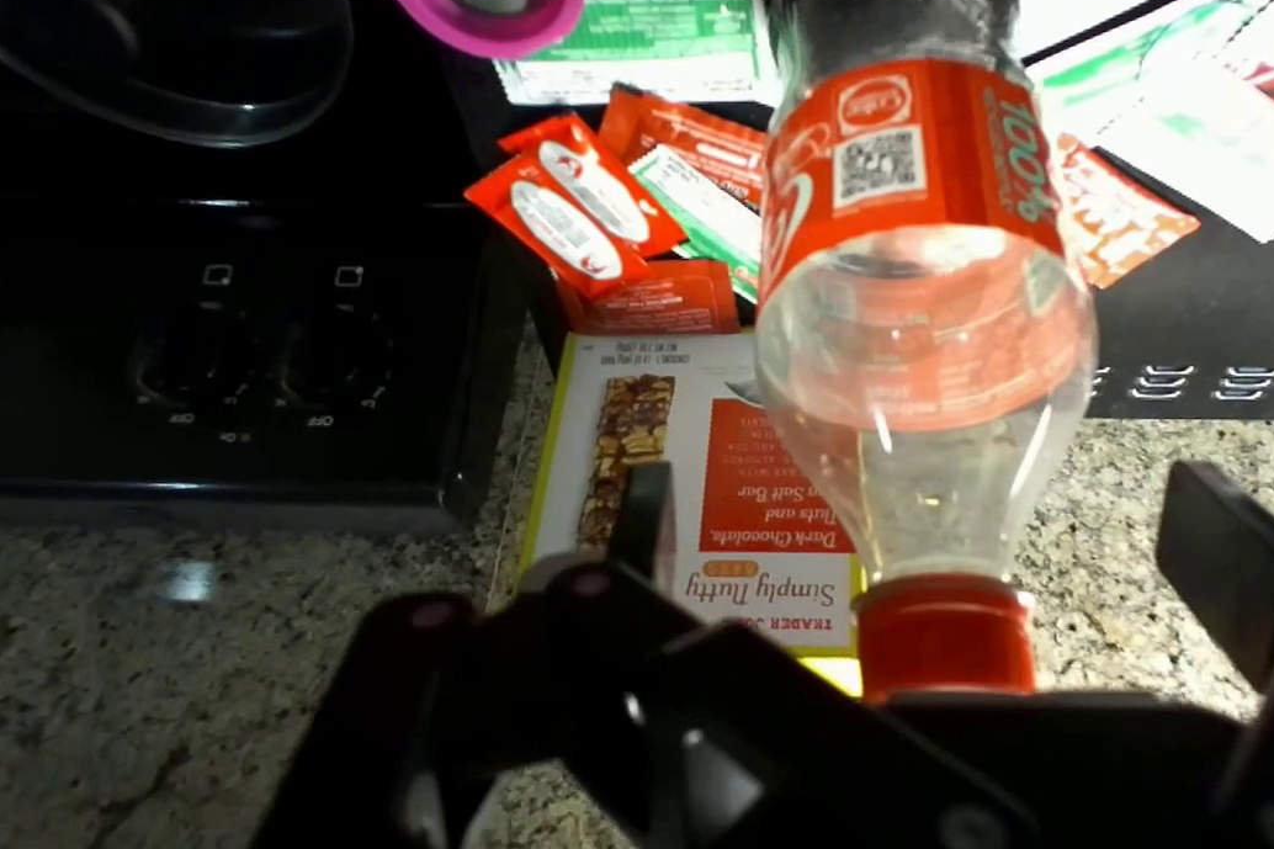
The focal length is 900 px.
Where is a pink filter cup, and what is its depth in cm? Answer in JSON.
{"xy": [498, 9], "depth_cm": 25.7}
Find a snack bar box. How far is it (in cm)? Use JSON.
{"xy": [657, 401], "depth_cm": 39.7}
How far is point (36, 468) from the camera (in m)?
0.467
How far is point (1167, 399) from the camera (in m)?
0.454
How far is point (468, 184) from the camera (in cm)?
35.7
